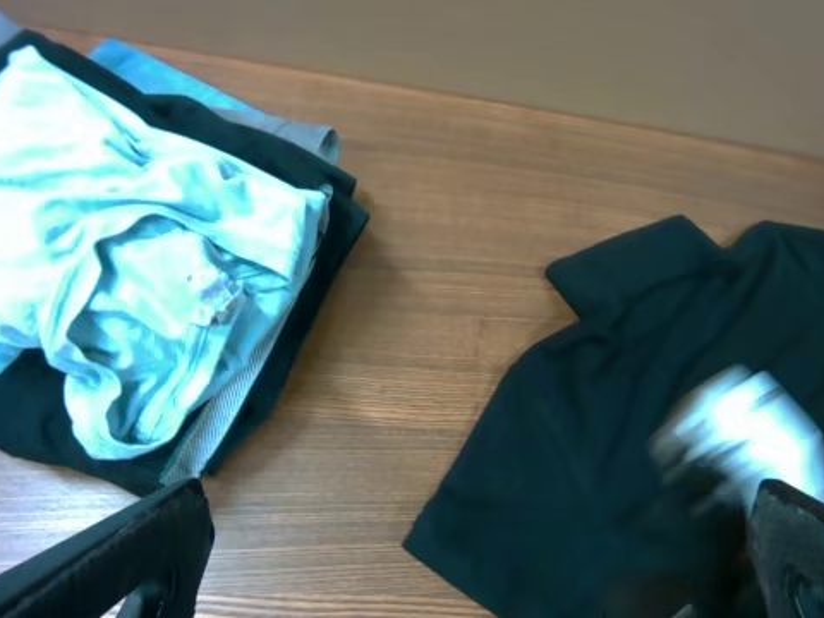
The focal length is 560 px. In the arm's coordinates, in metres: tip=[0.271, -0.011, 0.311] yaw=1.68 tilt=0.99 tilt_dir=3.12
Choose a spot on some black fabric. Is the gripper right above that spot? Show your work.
Black fabric: pixel (550, 522)
Where the gripper would land: (386, 598)
Gap right in the picture ≈ 0.118 m
Gap up in the picture ≈ 0.054 m
Picture right, in the arm's axes = (cos(yaw), sin(yaw)) = (cos(1.68), sin(1.68)) = (-0.109, 0.994)
Picture up, in the arm's axes = (-sin(yaw), cos(yaw)) = (-0.994, -0.109)
Move = gap right * picture right + gap up * picture up = 0.118 * (-0.109, 0.994) + 0.054 * (-0.994, -0.109) = (-0.067, 0.111) m
Goal = tip + move = (0.271, -0.011) + (-0.067, 0.111) = (0.204, 0.100) m
Distance to move = sqrt((-0.067)^2 + 0.111^2) = 0.130 m
Lined up (within 0.02 m)? 0.130 >= 0.02, so no
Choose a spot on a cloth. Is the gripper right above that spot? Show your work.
Cloth: pixel (127, 242)
Where the gripper would land: (386, 598)
Gap right in the picture ≈ -0.163 m
Gap up in the picture ≈ 0.163 m
Picture right, in the arm's axes = (cos(yaw), sin(yaw)) = (cos(1.68), sin(1.68)) = (-0.109, 0.994)
Picture up, in the arm's axes = (-sin(yaw), cos(yaw)) = (-0.994, -0.109)
Move = gap right * picture right + gap up * picture up = -0.163 * (-0.109, 0.994) + 0.163 * (-0.994, -0.109) = (-0.144, -0.180) m
Goal = tip + move = (0.271, -0.011) + (-0.144, -0.180) = (0.127, -0.191) m
Distance to move = sqrt((-0.144)^2 + (-0.180)^2) = 0.231 m
Lined up (within 0.02 m)? 0.231 >= 0.02, so no
